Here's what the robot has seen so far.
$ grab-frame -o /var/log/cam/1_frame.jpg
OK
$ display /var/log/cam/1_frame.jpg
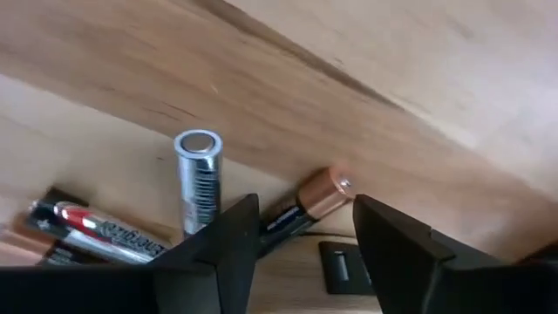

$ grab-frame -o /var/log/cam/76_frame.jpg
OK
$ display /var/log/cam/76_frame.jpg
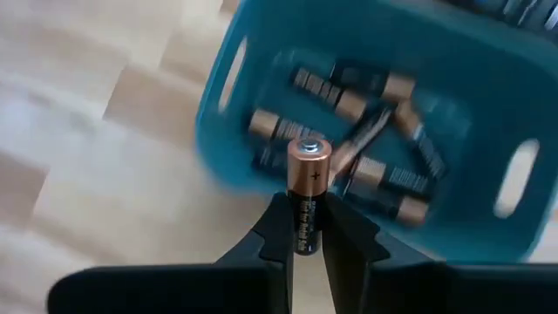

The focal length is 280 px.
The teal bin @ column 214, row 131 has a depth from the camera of 5.5 in.
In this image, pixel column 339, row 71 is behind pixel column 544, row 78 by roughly 1.9 in.
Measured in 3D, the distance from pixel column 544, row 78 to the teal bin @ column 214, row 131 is 6.0 in.
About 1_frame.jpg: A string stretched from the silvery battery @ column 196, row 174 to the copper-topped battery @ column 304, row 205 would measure 1.6 in.
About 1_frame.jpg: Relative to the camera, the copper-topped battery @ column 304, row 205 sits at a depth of 4.1 in.
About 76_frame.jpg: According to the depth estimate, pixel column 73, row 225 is 7.2 in from the camera.
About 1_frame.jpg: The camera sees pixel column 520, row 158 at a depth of 4.3 in.
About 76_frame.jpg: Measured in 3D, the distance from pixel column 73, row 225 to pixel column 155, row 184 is 2.4 in.
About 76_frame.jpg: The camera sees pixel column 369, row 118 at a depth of 6.9 in.
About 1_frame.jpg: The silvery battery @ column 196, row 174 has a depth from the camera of 3.4 in.
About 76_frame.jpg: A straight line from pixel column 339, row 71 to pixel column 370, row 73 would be 0.7 in long.
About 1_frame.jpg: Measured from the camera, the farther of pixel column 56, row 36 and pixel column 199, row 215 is pixel column 199, row 215.
